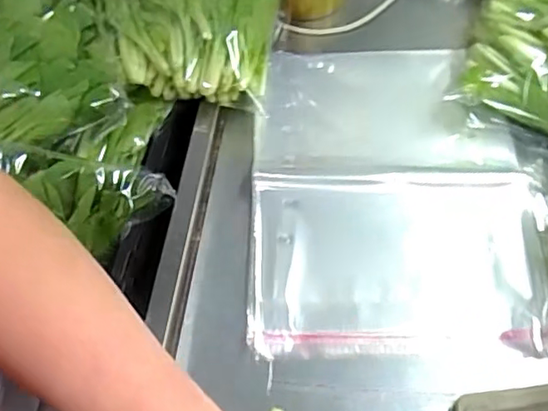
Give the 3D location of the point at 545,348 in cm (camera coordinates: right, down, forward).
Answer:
(21.1, 11.0, 45.6)

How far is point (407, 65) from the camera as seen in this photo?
24.80 inches

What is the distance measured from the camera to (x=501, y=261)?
494 millimetres

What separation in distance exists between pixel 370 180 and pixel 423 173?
1.97 inches

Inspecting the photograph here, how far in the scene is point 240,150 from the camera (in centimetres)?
57.3

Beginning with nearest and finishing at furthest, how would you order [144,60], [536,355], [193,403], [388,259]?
1. [193,403]
2. [536,355]
3. [388,259]
4. [144,60]

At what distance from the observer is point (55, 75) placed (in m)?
0.528

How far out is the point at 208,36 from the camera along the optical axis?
1.824 feet

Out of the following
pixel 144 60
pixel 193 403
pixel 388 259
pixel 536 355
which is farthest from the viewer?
pixel 144 60

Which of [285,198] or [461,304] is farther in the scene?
[285,198]

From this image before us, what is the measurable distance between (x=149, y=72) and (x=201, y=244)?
0.175 metres

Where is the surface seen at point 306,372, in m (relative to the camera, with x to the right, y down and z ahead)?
(0.025, 0.129, 0.457)

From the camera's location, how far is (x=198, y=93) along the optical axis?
1.843 feet

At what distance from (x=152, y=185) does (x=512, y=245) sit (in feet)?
1.017

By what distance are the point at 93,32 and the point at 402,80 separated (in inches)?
12.37

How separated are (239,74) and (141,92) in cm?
9.7

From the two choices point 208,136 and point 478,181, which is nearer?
point 478,181

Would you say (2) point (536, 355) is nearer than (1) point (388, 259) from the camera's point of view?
Yes

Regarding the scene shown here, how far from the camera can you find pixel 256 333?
46.9 cm

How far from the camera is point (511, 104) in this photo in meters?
0.549

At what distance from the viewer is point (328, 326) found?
0.474 m

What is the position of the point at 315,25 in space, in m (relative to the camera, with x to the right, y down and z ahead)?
(0.048, -0.206, 0.674)

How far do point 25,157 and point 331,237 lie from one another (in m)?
0.266
